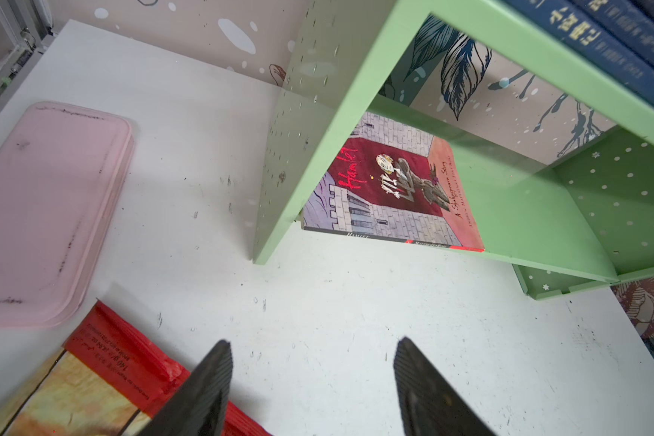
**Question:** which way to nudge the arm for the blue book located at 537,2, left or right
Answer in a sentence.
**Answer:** With the gripper as reference, the blue book located at 537,2 sits to the right.

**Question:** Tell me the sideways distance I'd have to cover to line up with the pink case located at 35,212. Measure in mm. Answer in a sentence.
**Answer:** In the left-right direction, the pink case located at 35,212 is displaced from the claw by 233 millimetres left.

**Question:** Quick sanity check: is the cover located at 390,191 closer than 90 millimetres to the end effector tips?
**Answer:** Nope

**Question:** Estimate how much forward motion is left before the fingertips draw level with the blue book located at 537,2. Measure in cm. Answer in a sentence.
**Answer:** Looking down the gripper's axis, the fingertips are behind the blue book located at 537,2 by 5.4 centimetres.

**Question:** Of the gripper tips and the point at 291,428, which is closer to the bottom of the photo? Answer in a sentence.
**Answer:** The point at 291,428 is nearer the bottom of the photo than the gripper tips.

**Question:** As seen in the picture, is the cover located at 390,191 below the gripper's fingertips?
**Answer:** Nope.

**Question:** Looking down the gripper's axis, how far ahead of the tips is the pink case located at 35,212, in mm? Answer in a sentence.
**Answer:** The approach depth from the fingertips to the pink case located at 35,212 is about 125 millimetres.

